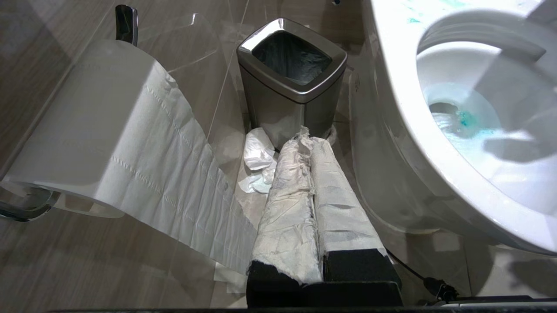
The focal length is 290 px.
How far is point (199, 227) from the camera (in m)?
0.29
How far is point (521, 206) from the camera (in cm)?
32.9
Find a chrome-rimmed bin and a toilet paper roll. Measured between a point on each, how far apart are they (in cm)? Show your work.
Chrome-rimmed bin: pixel (292, 83), depth ≈ 59.2 cm
Toilet paper roll: pixel (100, 130), depth ≈ 15.5 cm
Difference in the image plane ≈ 18.7 cm
Depth difference = 59.2 - 15.5 = 43.7 cm
Distance = √(difference in the image plane² + depth difference²) = √(18.7² + 43.7²) = 47.5 cm
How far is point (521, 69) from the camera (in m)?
0.54
